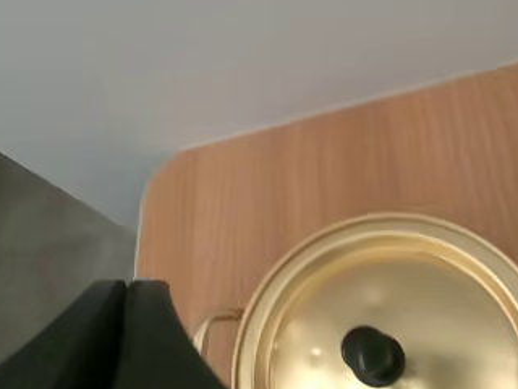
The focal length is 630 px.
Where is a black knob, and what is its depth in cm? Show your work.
Pixel: (371, 354)
Edge pixels: (350, 331), (396, 378)
Span in the image = sqrt((396 - 350)^2 + (378 - 331)^2) = 66 px
True span: about 3.1 cm
Distance = focal length * true span / span in the image = 630 * 3.1 / 66 = 29.6 cm
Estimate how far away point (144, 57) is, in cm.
46.2
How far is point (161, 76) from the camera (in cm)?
48.3
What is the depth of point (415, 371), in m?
0.312
